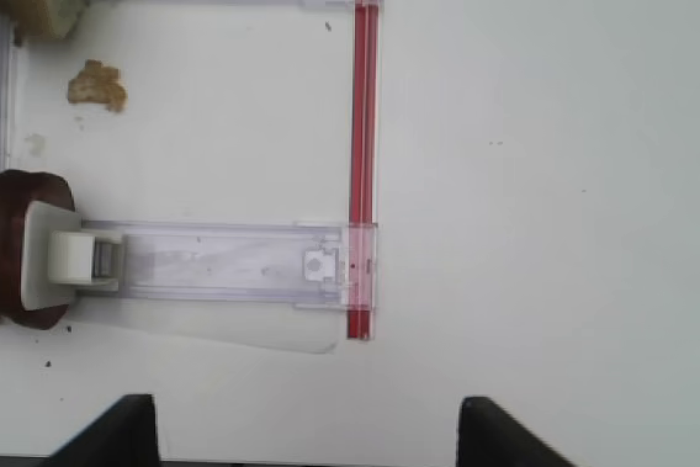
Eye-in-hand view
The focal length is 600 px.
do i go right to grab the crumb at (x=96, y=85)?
no

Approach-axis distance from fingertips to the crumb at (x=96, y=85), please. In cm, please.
about 18.4 cm

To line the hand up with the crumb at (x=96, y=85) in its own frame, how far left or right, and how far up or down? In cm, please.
left: 9.3 cm, up: 5.4 cm

